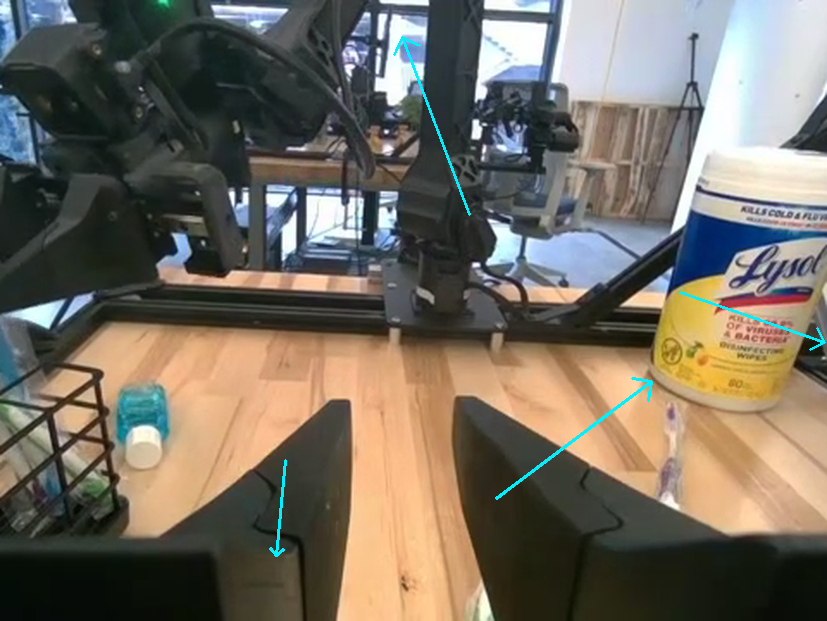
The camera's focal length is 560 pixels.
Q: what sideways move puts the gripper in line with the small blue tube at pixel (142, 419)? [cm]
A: left by 16.7 cm
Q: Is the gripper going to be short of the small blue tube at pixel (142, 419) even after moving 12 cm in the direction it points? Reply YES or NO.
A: YES
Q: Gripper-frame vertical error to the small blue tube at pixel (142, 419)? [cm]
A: down by 15.3 cm
